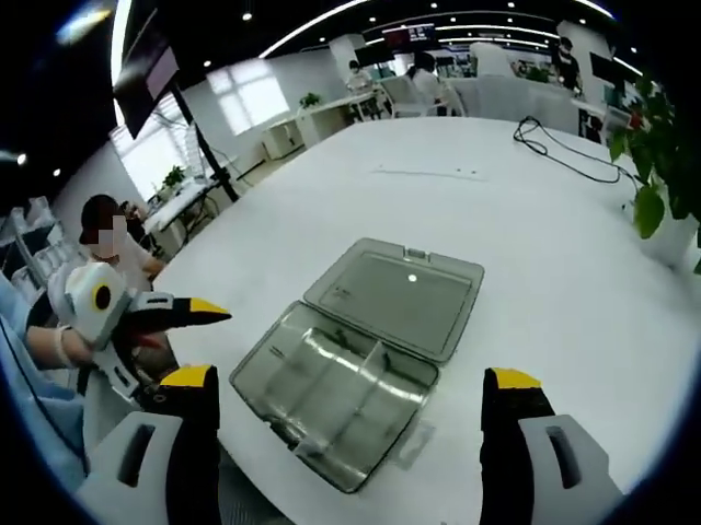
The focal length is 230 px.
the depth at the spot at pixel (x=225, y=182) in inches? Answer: about 32.6 in
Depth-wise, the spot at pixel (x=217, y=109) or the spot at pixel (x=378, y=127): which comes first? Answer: the spot at pixel (x=378, y=127)
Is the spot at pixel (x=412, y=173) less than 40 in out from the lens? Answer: yes
